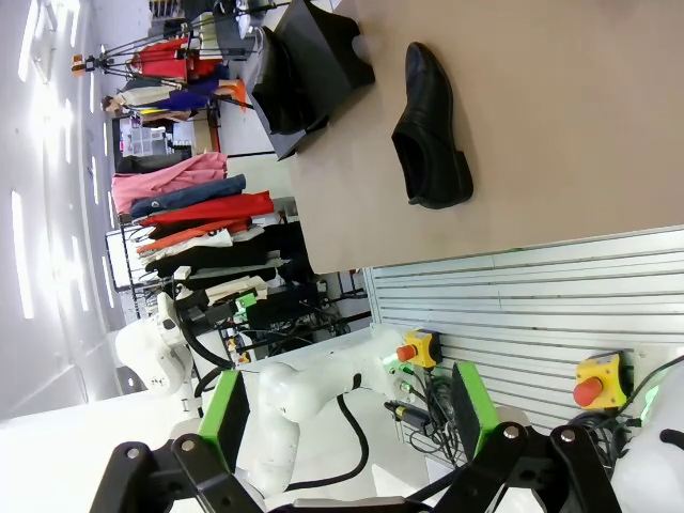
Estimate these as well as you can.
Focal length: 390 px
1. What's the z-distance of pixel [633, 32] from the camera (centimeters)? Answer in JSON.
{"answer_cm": 27.6}
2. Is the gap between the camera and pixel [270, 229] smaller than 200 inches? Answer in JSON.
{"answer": true}
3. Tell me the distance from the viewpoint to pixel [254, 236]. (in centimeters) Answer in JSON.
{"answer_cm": 221.1}
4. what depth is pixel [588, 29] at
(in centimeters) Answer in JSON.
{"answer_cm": 32.4}
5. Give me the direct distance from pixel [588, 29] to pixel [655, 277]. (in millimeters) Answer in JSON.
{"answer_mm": 352}
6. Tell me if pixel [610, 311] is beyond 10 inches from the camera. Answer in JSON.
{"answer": true}
